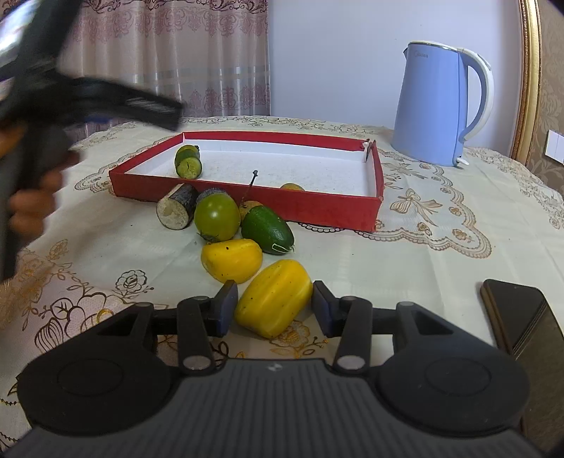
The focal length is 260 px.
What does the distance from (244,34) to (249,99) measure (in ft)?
1.259

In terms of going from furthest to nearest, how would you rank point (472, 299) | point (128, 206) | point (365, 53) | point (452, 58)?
point (365, 53), point (452, 58), point (128, 206), point (472, 299)

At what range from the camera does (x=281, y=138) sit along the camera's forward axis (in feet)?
1.303

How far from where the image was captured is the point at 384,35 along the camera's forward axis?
2.789 ft

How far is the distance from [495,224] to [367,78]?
1022 millimetres

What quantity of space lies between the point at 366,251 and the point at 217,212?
124 mm

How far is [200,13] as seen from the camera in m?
0.890

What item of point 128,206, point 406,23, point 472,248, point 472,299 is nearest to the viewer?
point 472,299

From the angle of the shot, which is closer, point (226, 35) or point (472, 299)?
point (472, 299)

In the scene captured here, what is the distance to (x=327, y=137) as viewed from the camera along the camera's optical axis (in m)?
0.378

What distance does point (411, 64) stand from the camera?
1.235 feet

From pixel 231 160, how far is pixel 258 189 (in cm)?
17.6

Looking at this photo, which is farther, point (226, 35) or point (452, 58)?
point (226, 35)

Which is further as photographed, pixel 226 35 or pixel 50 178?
pixel 226 35

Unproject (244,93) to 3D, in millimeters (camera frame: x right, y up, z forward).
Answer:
(-161, 713, 1311)

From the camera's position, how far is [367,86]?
1031mm

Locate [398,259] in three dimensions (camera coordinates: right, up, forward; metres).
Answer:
(0.104, -0.030, 0.200)

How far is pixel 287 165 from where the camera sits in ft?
1.197

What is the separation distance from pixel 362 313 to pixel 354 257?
127 mm

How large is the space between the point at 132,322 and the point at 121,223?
0.680ft

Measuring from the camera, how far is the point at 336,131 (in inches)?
22.51

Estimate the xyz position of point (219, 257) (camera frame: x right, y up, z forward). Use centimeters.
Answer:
(-3.6, -2.3, 17.4)

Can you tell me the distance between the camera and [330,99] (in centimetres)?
117.3
